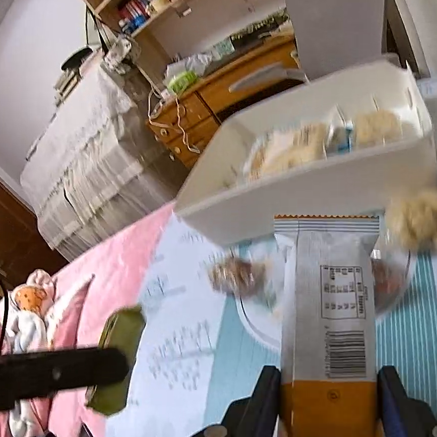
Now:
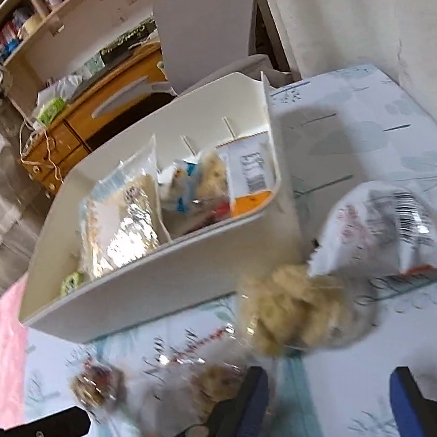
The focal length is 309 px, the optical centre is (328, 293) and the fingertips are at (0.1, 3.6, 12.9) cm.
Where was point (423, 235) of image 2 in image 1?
out of view
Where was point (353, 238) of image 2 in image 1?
out of view
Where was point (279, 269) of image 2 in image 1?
[421, 191]
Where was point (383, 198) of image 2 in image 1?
out of view
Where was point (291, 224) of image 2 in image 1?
[434, 159]
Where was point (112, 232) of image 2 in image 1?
[282, 158]
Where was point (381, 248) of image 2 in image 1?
out of view
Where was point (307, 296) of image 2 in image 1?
out of view
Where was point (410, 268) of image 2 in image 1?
out of view
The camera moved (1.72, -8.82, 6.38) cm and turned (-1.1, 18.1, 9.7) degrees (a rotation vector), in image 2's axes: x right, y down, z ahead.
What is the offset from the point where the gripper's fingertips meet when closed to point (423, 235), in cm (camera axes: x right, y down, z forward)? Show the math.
Same point in image 1: out of view, so can't triangulate
Depth ≈ 17.0 cm
Right of the camera ≈ 5.4 cm
Down from the camera ≈ -3.4 cm
Offset = (right, down, depth) − fingertips = (5.4, -3.4, 17.0) − (0.1, 3.6, 12.9) = (5.3, -7.0, 4.1) cm
Would the fingertips close on that exact spot? no
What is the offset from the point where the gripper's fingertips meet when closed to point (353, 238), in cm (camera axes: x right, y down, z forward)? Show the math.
Same point in image 1: out of view, so can't triangulate
Depth ≈ 17.2 cm
Right of the camera = (x − centre x) × depth / focal length = (353 − 328) × 17.2 / 309 = 1.4 cm
Down from the camera = (y − centre y) × depth / focal length = (238 − 293) × 17.2 / 309 = -3.1 cm
Offset = (right, down, depth) − fingertips = (1.4, -3.1, 17.2) − (0.1, 3.6, 12.9) = (1.3, -6.7, 4.3) cm
Would the fingertips close on that exact spot? no
